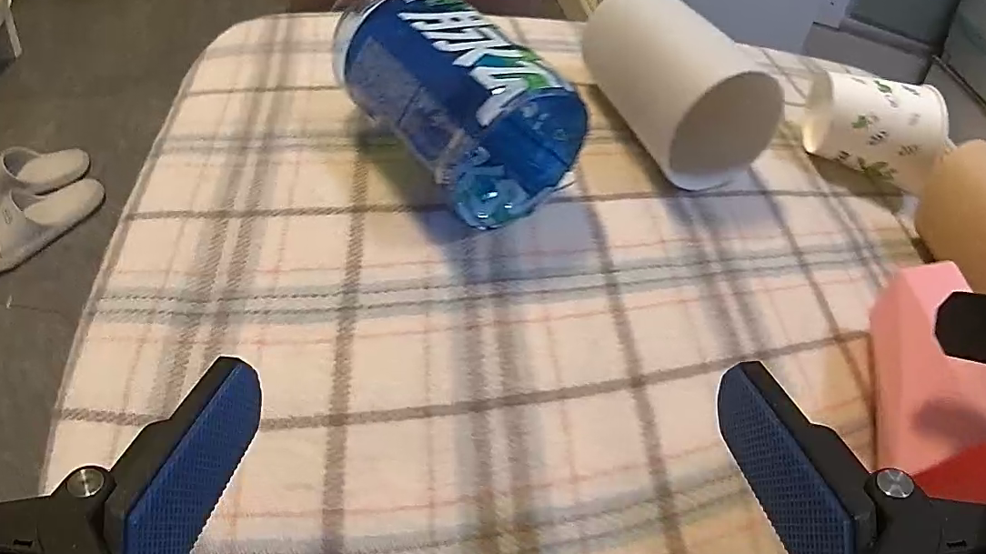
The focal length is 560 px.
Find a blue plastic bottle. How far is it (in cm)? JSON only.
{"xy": [486, 114], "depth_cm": 18.3}
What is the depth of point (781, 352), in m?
0.198
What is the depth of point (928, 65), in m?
1.408
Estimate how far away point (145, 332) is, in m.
0.168
